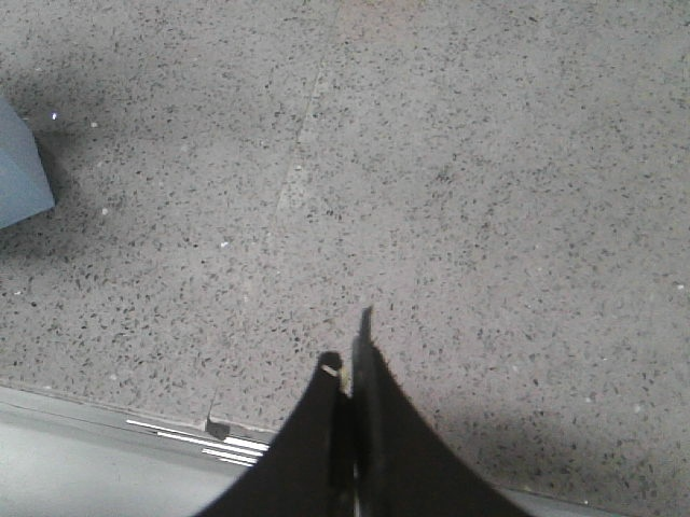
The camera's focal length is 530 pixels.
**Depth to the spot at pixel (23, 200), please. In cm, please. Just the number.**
27.2

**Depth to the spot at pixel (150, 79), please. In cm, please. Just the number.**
32.7

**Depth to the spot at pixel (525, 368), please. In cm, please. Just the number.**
23.5

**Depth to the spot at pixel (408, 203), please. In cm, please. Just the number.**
27.8

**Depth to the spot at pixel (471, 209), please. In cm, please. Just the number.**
27.4

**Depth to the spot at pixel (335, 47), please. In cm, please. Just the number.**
33.2

